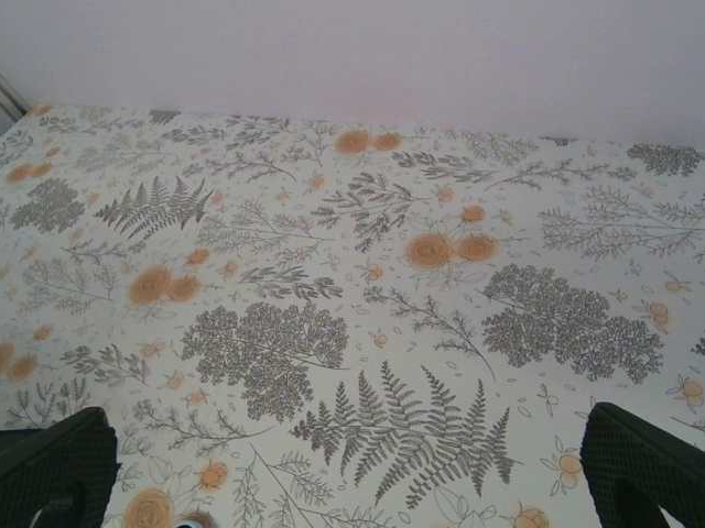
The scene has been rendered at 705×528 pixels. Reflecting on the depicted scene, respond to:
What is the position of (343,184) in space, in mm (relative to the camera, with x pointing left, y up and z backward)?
(10, 83, -497)

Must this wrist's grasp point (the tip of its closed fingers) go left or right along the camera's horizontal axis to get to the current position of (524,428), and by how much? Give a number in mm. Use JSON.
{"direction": "right", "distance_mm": 116}

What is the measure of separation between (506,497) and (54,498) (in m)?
0.285

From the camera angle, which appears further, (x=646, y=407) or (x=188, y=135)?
(x=188, y=135)

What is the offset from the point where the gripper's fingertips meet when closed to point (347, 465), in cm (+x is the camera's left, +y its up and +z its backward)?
(0.4, -10.7, -23.4)

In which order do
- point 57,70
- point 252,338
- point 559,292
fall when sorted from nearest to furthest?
point 559,292
point 252,338
point 57,70

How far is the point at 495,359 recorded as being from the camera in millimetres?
351

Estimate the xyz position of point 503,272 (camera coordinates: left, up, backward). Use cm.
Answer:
(-12.4, -0.7, -39.2)

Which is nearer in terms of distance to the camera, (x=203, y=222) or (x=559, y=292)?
(x=559, y=292)

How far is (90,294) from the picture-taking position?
1.599ft

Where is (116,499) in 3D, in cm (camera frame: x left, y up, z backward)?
(18.0, -17.9, -35.1)

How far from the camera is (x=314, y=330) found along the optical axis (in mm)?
401

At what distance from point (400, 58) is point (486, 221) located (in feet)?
0.599

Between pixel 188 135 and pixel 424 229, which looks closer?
pixel 424 229

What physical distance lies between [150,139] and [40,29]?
212 millimetres

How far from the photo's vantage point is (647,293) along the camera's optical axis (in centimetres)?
35.4

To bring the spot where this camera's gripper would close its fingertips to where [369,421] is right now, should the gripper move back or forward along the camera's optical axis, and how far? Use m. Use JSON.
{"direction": "forward", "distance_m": 0.248}

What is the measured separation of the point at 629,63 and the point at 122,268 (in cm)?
51.3

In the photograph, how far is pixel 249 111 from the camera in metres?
0.610

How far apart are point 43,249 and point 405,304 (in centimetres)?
44.3

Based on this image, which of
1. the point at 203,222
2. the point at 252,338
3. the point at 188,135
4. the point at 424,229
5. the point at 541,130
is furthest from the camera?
the point at 188,135

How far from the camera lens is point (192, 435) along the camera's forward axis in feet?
1.208

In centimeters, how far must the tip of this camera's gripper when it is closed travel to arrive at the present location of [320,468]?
26.2

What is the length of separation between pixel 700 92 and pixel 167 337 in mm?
499

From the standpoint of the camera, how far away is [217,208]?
0.521 meters

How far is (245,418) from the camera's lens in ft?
1.204

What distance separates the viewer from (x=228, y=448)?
355 mm
